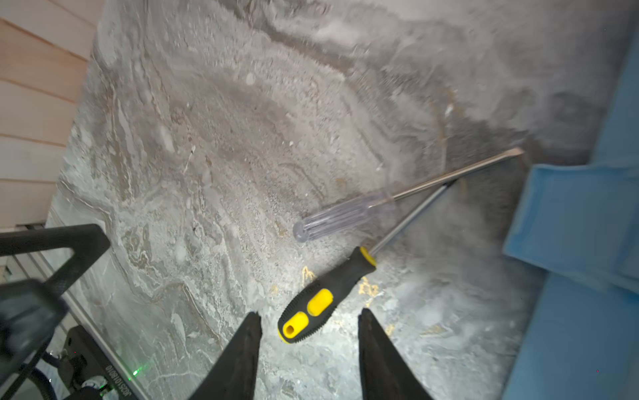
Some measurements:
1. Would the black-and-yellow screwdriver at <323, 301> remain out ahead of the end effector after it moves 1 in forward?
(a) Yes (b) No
a
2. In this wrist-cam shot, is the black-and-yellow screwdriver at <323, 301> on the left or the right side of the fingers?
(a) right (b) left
a
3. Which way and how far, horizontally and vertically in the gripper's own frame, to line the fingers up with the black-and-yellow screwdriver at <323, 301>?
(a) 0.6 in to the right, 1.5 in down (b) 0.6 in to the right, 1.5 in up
a
